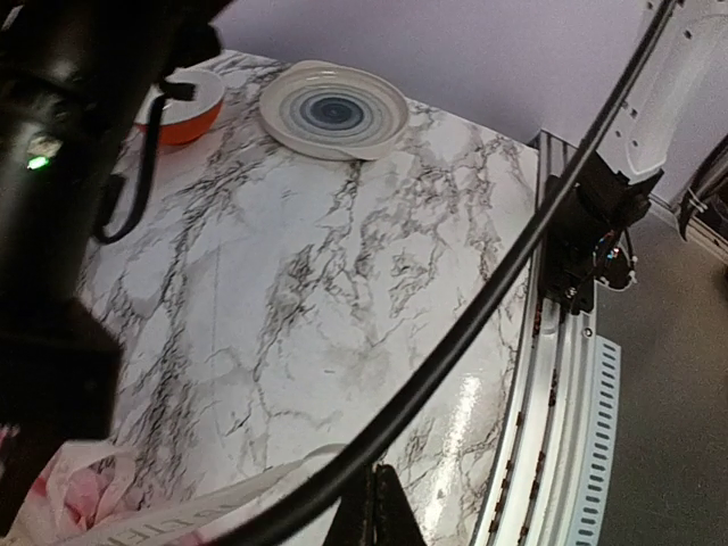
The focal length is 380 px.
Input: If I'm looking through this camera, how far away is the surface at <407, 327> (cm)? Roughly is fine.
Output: Around 33 centimeters.
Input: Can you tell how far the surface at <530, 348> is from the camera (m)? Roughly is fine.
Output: 0.34 meters or so.
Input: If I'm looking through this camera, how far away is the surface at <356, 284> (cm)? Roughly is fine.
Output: 34 centimeters from the camera.
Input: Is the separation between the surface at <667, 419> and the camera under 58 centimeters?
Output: yes
